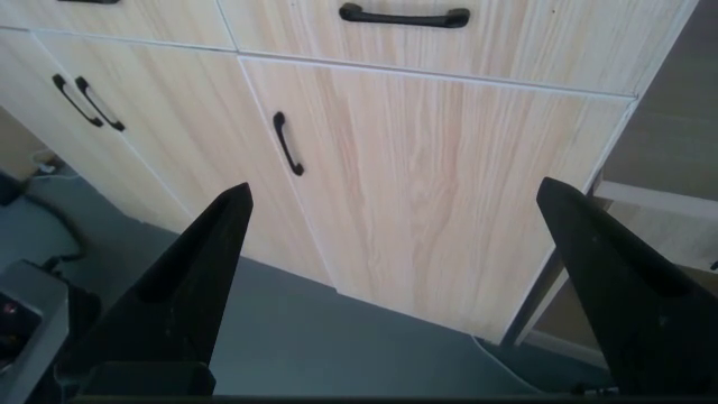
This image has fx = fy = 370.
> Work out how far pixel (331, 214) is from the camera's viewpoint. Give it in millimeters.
684mm from the camera.
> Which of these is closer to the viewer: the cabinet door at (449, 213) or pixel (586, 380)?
The cabinet door at (449, 213), I think.
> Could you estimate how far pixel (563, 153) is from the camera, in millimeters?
About 402mm from the camera.
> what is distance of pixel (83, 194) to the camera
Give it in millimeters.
Around 1432mm.
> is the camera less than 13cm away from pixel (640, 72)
no
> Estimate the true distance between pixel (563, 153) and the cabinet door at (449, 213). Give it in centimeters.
About 19.1cm, straight-line.
